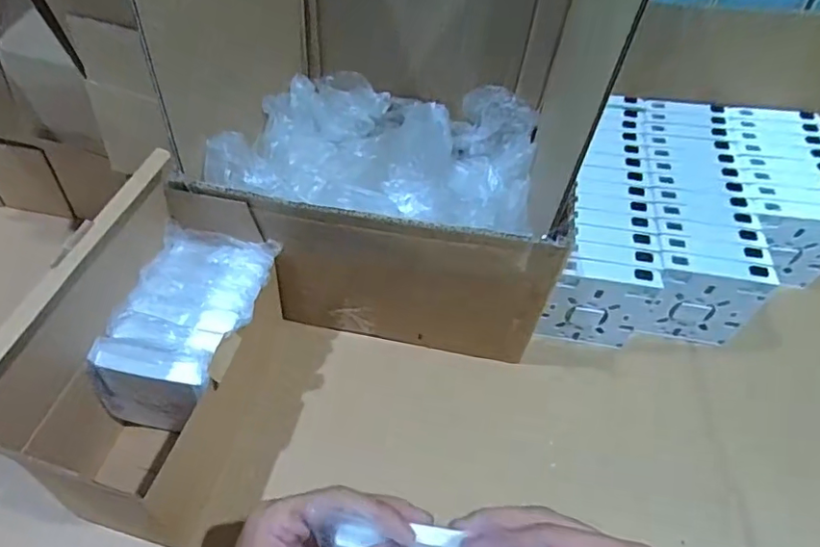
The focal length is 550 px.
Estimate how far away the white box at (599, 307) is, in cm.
47.2
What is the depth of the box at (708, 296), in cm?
47.2
